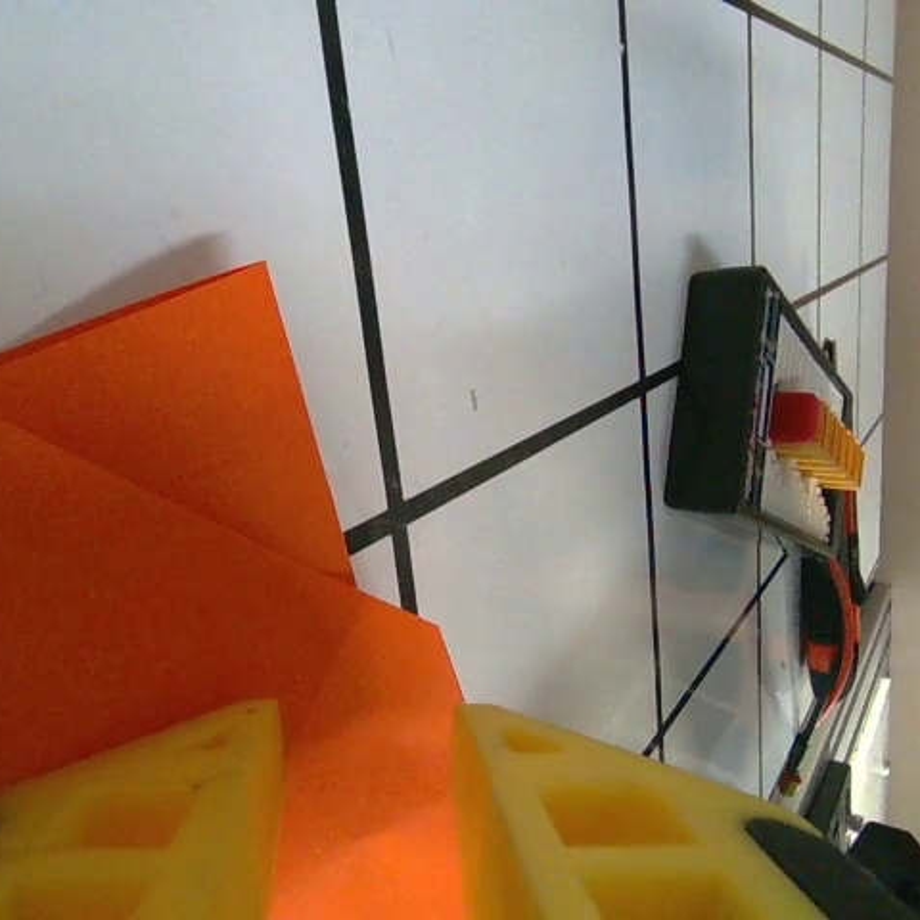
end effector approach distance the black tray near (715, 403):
12.1cm
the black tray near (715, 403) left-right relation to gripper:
right
